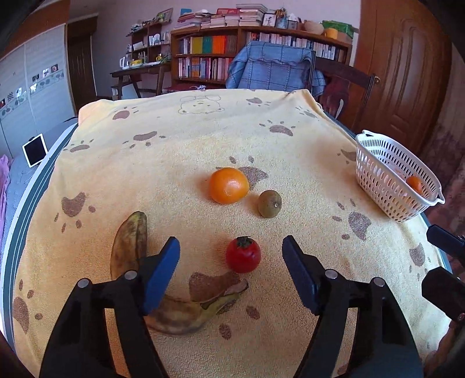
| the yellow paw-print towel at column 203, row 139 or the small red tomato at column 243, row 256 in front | the small red tomato |
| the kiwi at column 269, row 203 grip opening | 2.5 cm |
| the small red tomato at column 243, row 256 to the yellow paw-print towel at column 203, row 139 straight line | 19.5 cm |
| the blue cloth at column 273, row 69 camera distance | 92.1 cm |
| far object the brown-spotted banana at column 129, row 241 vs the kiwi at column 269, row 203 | the kiwi |
